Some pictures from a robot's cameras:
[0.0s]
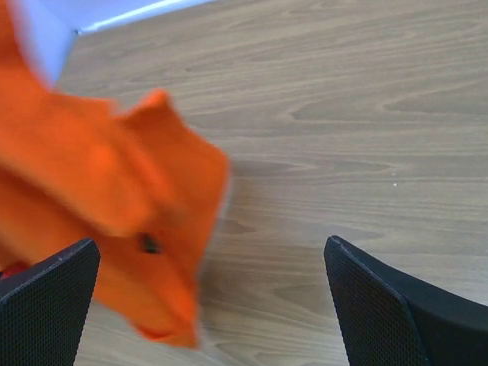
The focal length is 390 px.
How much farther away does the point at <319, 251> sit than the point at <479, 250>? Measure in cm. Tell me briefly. 6.2 cm behind.
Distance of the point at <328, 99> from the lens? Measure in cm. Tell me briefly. Maybe 47.3 cm.
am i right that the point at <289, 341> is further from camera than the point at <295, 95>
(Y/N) N
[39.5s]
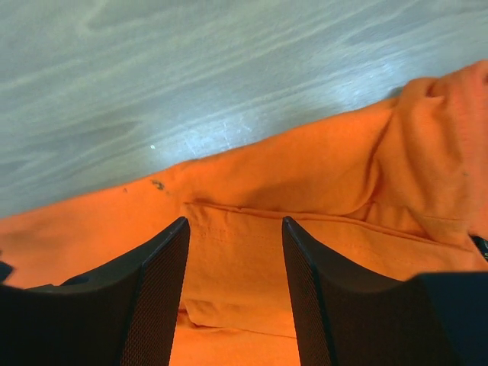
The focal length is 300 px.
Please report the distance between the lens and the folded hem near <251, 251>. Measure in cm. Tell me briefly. 18.7 cm from the camera.
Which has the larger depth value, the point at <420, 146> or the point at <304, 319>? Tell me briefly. The point at <420, 146> is further.
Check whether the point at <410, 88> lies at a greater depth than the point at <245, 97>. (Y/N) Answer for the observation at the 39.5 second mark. N
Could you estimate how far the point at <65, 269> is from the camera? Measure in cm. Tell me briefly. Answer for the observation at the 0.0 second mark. Looks like 11.6 cm.
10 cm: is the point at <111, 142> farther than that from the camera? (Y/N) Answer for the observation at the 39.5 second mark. Y
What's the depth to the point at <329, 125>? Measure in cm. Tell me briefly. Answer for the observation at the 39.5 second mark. Its depth is about 16.4 cm.
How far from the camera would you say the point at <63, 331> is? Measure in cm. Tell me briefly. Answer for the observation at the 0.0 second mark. 11.3 cm from the camera.
